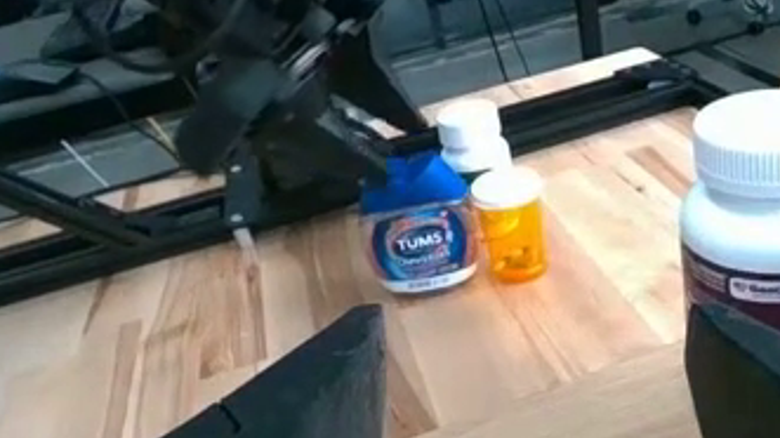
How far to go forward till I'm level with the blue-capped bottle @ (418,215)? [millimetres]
It's 348 mm.
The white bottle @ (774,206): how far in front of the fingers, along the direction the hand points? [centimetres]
Still 13.2 cm.
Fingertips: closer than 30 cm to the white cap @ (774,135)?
yes
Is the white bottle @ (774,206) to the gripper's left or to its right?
Right!
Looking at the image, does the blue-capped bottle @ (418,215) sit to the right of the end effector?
no
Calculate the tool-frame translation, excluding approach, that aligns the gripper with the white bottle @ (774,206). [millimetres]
To line the gripper up with the white bottle @ (774,206) in its own frame, it should move 84 mm right and 30 mm down.
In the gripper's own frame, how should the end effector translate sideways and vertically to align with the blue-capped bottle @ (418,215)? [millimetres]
The gripper should go 48 mm left and 118 mm down.
